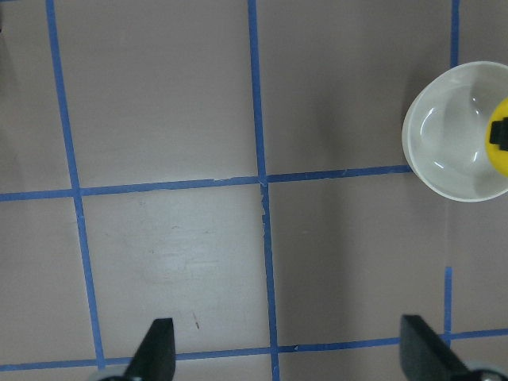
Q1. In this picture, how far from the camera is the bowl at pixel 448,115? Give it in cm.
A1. ~46.0 cm

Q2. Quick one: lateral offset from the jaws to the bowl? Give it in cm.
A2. 22.6 cm to the right

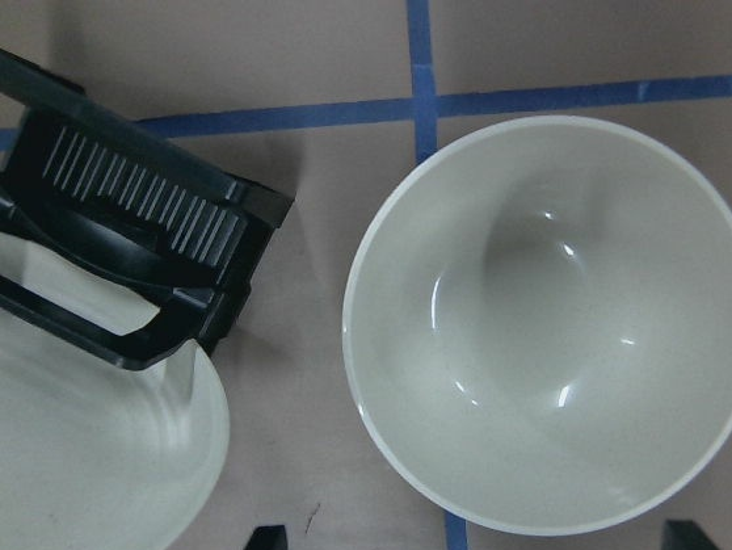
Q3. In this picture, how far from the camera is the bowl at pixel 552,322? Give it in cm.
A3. ~28.8 cm

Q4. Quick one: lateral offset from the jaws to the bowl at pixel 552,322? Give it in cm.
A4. 4.8 cm to the right

